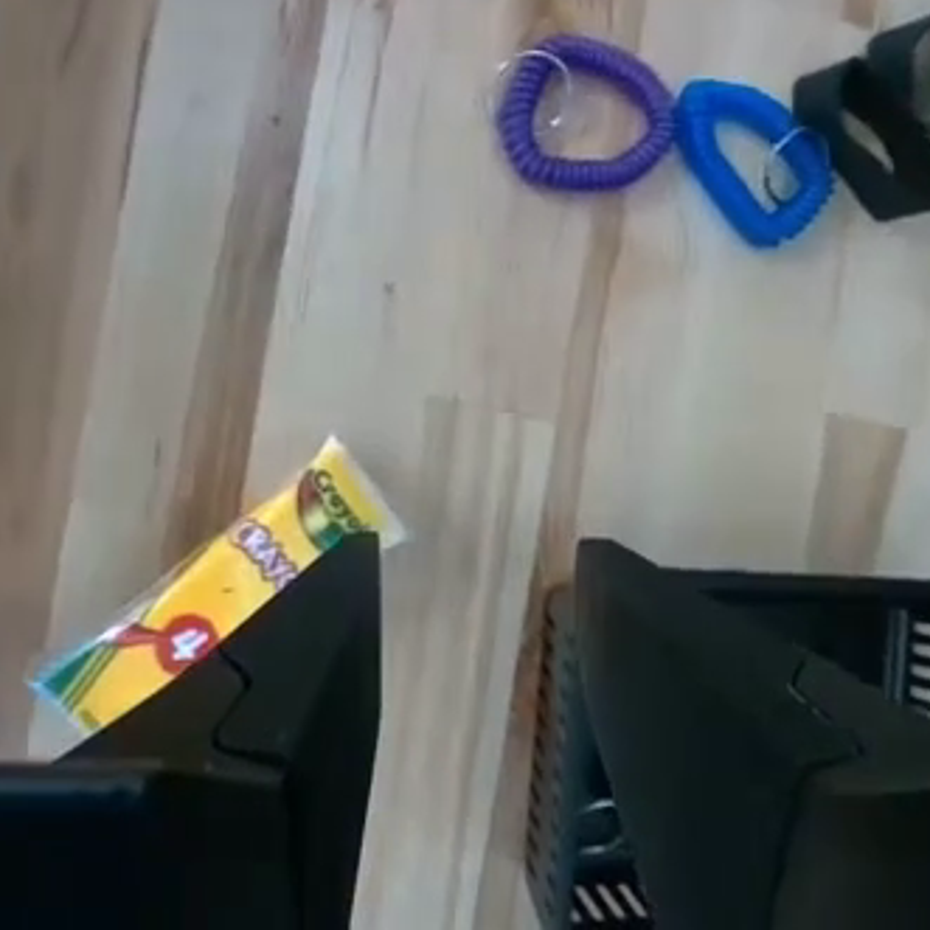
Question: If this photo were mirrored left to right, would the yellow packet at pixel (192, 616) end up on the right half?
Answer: yes

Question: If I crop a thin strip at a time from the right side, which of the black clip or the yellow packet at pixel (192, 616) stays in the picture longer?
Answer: the yellow packet

